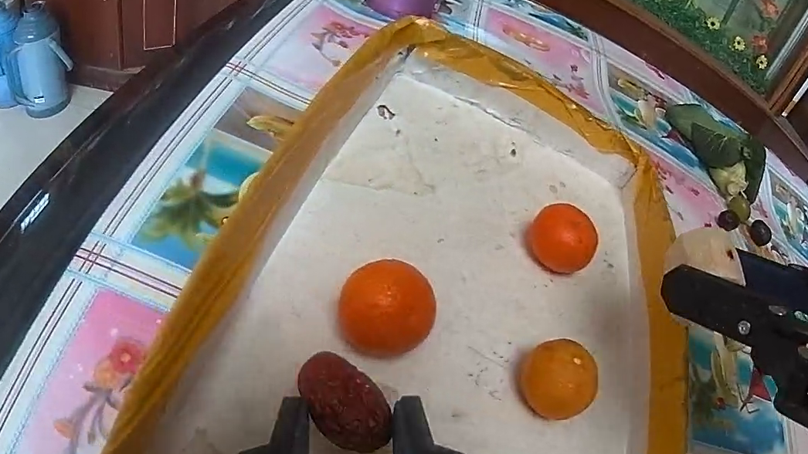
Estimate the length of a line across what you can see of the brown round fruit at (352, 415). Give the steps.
True size ≈ 3.1 cm
Edges: (309, 357), (377, 448)
Size in pixels = √((377 - 309)² + (448 - 357)²) = 114 px
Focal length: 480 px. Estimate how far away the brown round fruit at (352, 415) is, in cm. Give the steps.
Depth = focal length · true size / size in pixels = 480 · 3.1 / 114 = 13.1 cm
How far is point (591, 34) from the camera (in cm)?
45.3
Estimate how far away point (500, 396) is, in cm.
18.3
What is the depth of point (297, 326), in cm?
17.9
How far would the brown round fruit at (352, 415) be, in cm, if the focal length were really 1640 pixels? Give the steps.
Depth = focal length · true size / size in pixels = 1640 · 3.1 / 114 = 44.6 cm
